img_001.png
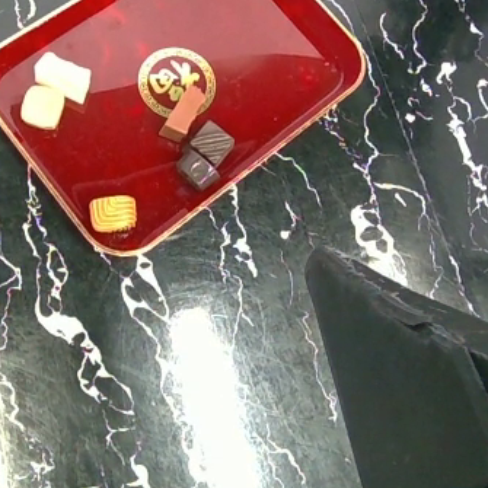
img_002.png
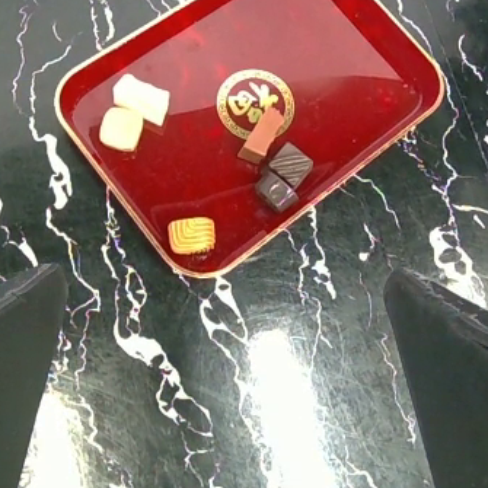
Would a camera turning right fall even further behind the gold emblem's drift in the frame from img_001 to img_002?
no
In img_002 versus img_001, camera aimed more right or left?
left
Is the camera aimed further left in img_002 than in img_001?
yes
